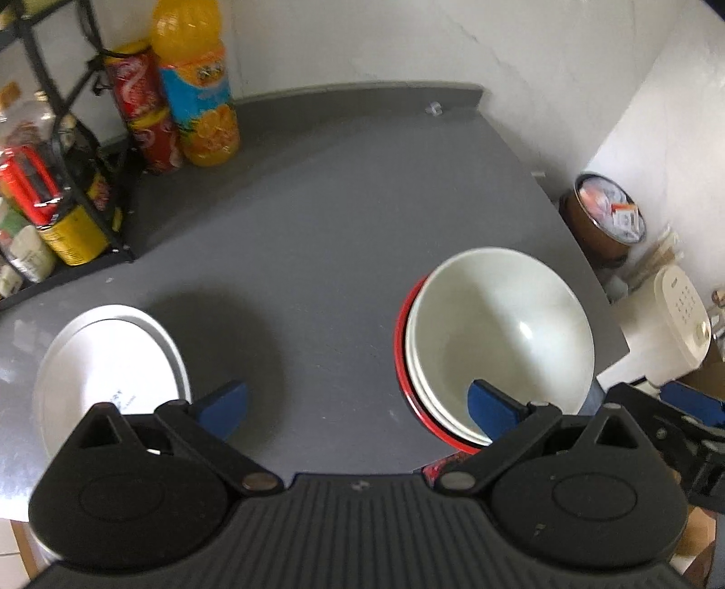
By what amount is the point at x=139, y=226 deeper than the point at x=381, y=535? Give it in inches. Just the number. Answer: 12.6
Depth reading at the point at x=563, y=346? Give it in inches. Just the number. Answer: 9.7
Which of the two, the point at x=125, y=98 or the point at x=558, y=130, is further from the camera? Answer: point at x=558, y=130
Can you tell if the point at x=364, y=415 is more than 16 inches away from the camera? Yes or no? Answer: No.
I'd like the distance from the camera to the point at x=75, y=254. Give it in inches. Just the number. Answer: 11.3
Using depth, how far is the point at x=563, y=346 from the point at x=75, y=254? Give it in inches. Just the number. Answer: 20.3
